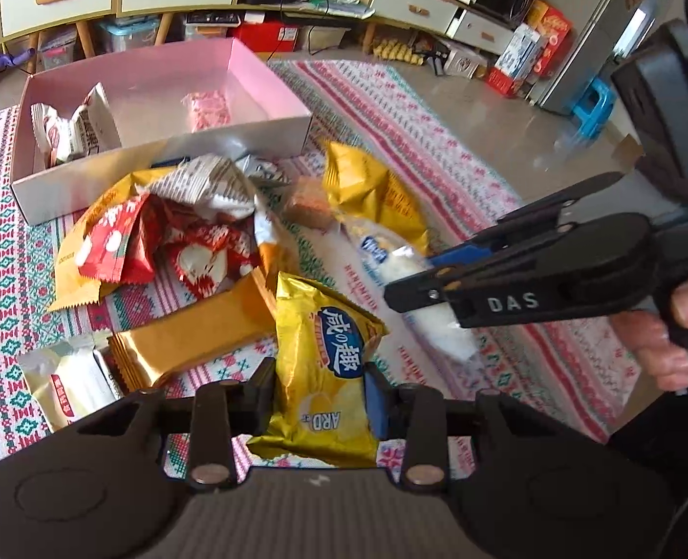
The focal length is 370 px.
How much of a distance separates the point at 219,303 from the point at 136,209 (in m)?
0.073

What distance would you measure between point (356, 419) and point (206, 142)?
0.738ft

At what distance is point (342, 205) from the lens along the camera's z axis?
23.3cm

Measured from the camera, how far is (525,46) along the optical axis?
151.1 cm

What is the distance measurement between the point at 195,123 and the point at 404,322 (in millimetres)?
236

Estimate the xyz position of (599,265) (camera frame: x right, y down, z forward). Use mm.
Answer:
(77, -4, 90)

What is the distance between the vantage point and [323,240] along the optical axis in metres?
0.275

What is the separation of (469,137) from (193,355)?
142.3cm

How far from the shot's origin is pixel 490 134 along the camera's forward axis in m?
1.435

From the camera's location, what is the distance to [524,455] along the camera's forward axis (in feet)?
0.203

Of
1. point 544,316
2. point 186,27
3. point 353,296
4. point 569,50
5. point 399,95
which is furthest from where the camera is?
point 569,50

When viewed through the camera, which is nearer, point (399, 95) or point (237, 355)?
point (237, 355)

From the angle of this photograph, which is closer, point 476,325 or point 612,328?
point 476,325

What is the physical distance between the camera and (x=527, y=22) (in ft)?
4.855

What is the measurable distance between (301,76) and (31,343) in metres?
0.431

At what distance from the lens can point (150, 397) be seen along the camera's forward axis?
0.085m

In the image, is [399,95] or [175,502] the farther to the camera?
[399,95]

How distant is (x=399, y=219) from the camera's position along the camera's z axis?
0.257 metres

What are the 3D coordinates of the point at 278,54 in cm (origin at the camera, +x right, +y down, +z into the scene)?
(-22.8, -83.2, 114.3)

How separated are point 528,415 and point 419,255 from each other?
0.424 feet

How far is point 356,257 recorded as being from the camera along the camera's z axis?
276 mm

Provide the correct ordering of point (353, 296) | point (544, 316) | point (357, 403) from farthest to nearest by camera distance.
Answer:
1. point (353, 296)
2. point (357, 403)
3. point (544, 316)

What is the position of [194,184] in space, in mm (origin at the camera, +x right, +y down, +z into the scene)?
(-89, -58, 201)
